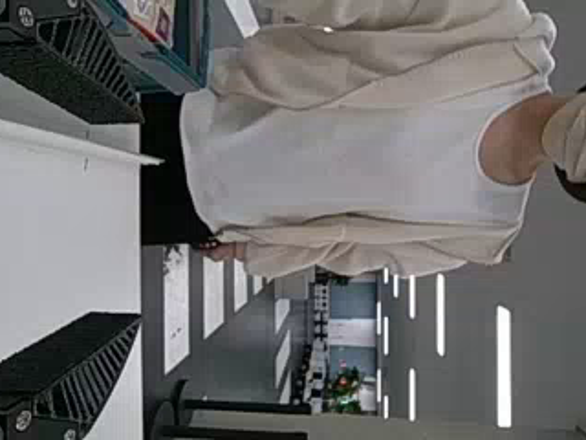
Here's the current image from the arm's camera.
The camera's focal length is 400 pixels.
### What's the camera depth reading for the crate seen at column 174, row 70 (feet)?
About 1.4 feet.

### Find the distance between point column 328, row 296 and the camera. Measure in feet.
About 46.5 feet.

### Give the depth of point column 323, row 305 relative to the camera. Measure in feet.
About 46.4 feet.

### Out of point column 528, row 224 and point column 425, row 382, which is closer in?
Point column 528, row 224.

